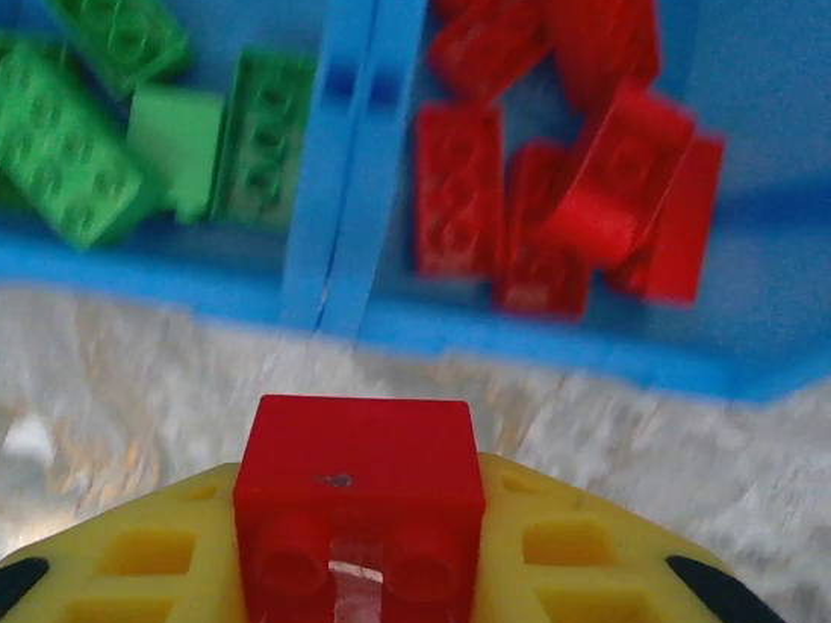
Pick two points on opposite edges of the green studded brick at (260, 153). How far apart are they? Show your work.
Real span ≈ 6.4 cm
Edge pixels: (250, 223), (277, 53)
Span in pixels = √((277 - 250)² + (223 - 53)²) = 172 px
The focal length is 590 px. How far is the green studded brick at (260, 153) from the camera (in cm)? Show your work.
Depth = focal length × real span / span in pixels = 590 × 6.4 / 172 = 22.0 cm
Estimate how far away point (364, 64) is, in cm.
13.4
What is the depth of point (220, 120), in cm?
21.0
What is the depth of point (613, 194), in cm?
20.4
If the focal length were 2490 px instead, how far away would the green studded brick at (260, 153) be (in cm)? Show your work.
Depth = focal length × real span / span in pixels = 2490 × 6.4 / 172 = 92.7 cm
